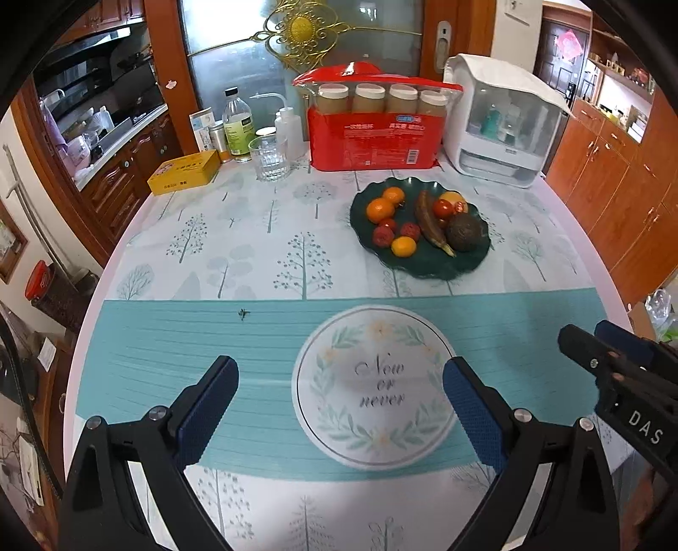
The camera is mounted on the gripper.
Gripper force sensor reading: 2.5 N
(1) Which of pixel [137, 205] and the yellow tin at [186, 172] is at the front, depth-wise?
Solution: yellow tin at [186, 172]
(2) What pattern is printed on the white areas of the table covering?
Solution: The white areas of the table covering are printed with a pattern of trees and leaves.
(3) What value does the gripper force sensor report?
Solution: The gripper force sensor reports a value of 2.5 N.
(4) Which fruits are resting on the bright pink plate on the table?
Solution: The plate holding the fruits is dark green rather than bright pink, and it holds several orange fruits among others.
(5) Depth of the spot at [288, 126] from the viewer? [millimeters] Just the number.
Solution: 497
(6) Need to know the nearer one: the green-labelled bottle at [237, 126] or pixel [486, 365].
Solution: pixel [486, 365]
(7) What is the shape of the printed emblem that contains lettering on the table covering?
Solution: The printed emblem is circular.
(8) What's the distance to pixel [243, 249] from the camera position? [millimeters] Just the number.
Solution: 404
